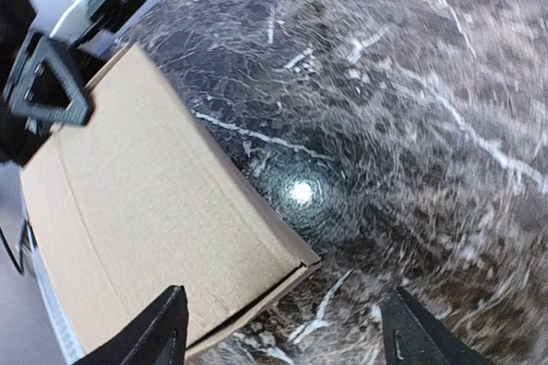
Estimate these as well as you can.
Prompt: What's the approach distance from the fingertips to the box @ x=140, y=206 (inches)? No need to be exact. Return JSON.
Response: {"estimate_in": 2}

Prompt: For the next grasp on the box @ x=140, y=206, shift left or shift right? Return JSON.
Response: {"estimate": "left"}

